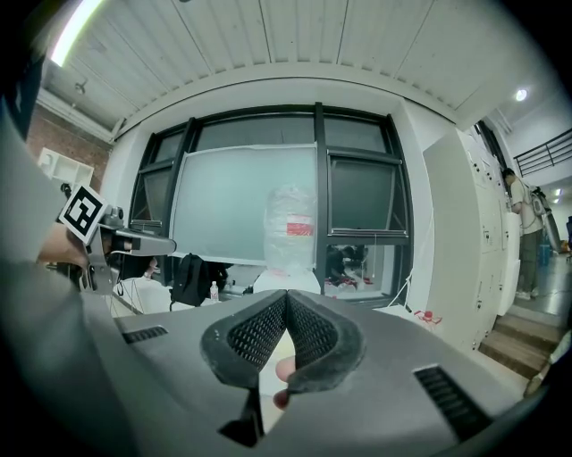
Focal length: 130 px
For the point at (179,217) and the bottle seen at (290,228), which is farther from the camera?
The point at (179,217) lies farther out.

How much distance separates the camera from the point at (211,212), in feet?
About 4.4 feet.

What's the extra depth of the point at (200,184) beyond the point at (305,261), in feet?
I'd say 2.5 feet.

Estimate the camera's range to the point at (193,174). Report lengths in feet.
About 4.6 feet.

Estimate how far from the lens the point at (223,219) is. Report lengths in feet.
The point at (223,219) sits about 4.3 feet away.

